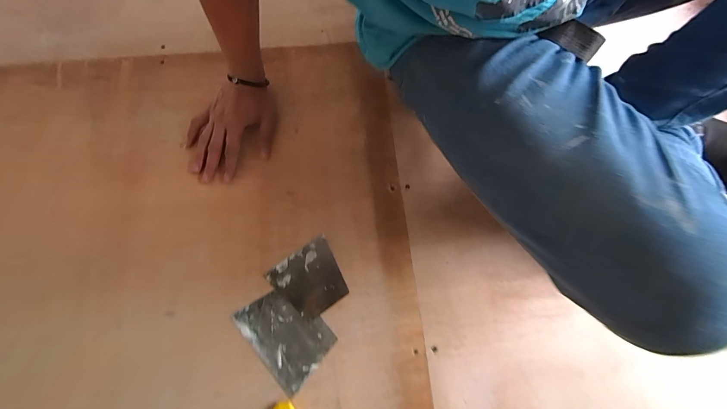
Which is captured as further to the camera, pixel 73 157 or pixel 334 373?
pixel 73 157

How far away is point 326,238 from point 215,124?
0.828 ft

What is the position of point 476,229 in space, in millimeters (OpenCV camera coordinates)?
(180, 40, 495)

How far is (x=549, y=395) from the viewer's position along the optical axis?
445 mm

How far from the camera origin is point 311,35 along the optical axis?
0.576 metres

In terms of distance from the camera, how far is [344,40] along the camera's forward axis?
577mm

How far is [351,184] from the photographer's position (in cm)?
51.3

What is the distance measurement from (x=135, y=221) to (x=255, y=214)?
0.191 metres

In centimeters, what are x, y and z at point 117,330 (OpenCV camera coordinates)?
(-34.9, 17.8, 43.9)

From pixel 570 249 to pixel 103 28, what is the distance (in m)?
0.783

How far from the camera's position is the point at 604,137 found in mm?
231

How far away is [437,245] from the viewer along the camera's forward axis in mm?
492

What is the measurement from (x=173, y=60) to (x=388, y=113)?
0.390m

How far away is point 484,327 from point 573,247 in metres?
0.300

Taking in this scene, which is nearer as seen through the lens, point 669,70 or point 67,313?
point 669,70

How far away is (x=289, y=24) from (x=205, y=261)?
0.441 metres

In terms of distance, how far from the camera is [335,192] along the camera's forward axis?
1.672 ft

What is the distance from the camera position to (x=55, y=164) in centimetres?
50.4

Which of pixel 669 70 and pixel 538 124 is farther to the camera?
pixel 669 70

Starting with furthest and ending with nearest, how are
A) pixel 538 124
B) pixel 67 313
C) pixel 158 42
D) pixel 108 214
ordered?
1. pixel 158 42
2. pixel 108 214
3. pixel 67 313
4. pixel 538 124

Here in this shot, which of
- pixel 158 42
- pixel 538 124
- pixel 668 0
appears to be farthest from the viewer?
pixel 158 42

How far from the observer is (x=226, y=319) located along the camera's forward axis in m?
0.453

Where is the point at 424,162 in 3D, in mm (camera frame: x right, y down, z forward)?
(104, -71, 531)
